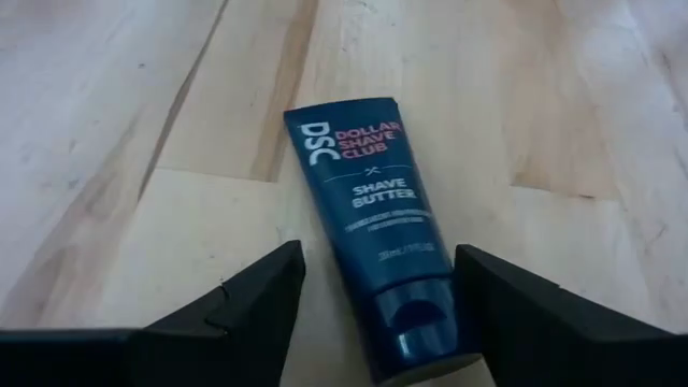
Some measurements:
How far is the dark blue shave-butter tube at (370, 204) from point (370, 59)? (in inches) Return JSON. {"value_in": 3.5}
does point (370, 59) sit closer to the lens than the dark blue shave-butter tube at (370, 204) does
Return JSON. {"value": false}
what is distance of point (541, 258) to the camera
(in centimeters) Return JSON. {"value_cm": 11.8}
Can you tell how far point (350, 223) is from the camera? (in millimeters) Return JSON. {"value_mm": 94}
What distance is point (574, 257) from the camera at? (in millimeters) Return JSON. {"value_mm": 120}
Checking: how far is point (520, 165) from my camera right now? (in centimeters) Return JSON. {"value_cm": 13.7}
